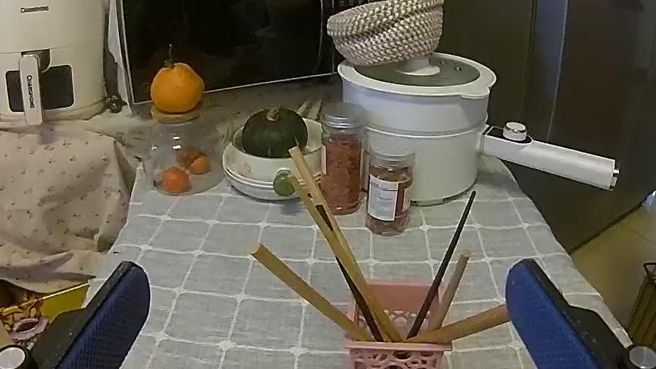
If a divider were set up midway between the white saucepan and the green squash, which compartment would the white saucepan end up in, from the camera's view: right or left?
right

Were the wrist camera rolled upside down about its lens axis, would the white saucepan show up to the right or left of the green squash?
left

